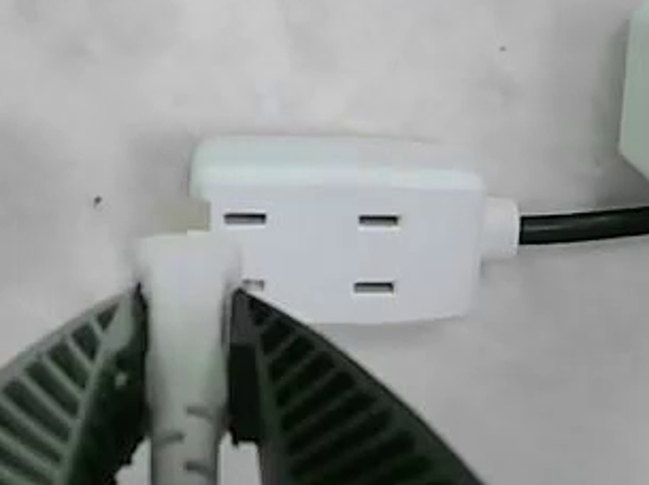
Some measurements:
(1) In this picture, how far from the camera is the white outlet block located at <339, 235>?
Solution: approximately 16.1 centimeters
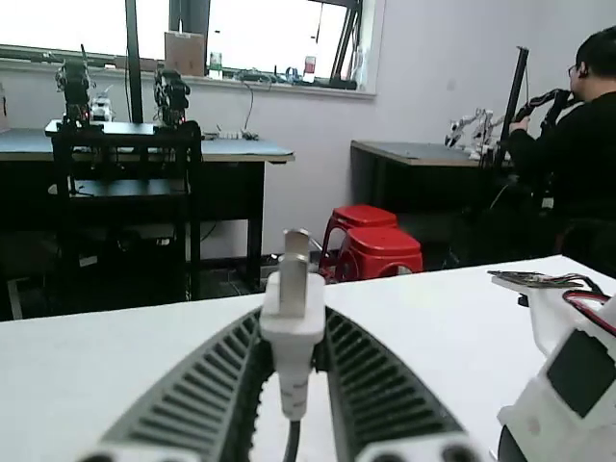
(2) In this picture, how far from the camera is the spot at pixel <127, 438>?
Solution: approximately 8.0 centimeters
